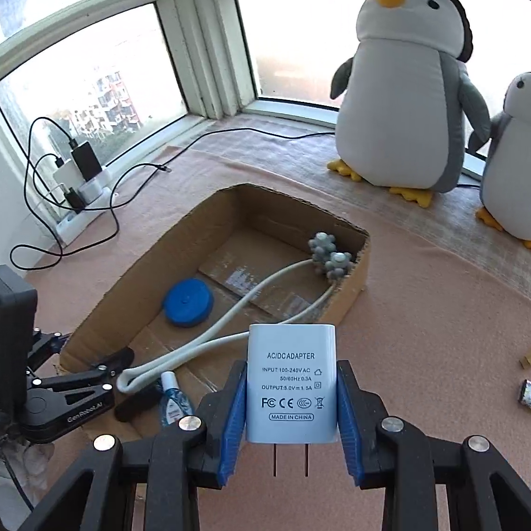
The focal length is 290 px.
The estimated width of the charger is 3.4cm.
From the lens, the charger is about 10.6cm away.
